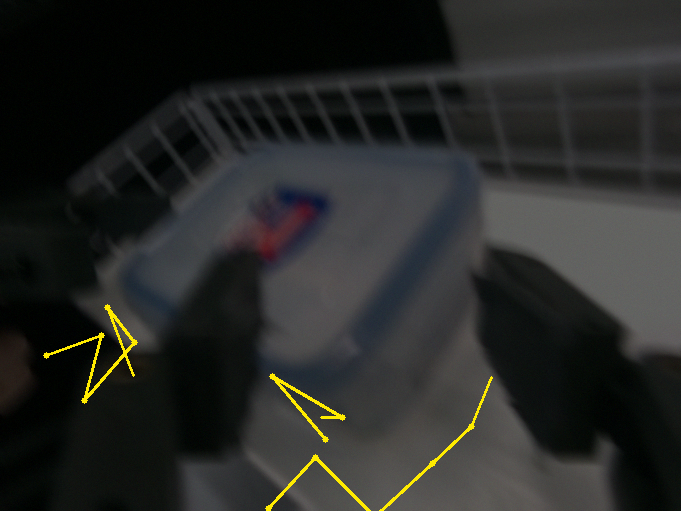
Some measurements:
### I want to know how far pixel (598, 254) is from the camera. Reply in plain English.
Roughly 17.3 centimetres from the viewpoint.

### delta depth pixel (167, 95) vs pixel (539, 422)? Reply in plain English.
Depth difference is 72.3 centimetres.

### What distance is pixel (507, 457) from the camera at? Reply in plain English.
I'd estimate 13.1 centimetres.

